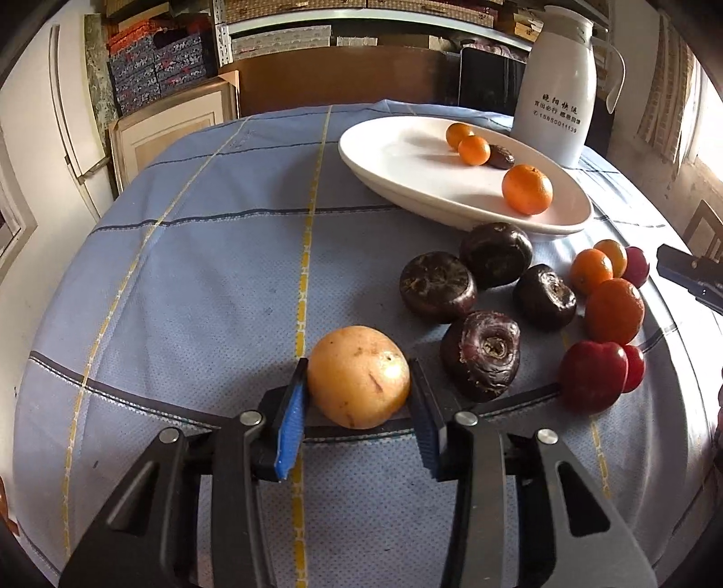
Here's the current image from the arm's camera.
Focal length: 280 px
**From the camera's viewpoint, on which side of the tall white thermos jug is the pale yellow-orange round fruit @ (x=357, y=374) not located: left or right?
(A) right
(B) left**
A

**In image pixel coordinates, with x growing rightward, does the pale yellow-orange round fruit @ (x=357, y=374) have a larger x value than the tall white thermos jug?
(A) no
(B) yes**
A

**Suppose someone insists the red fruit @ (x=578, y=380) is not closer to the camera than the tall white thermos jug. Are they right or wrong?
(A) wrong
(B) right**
A

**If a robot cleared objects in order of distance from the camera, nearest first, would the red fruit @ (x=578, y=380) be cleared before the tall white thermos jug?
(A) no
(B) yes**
B

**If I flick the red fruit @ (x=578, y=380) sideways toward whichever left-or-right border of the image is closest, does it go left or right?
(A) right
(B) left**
A

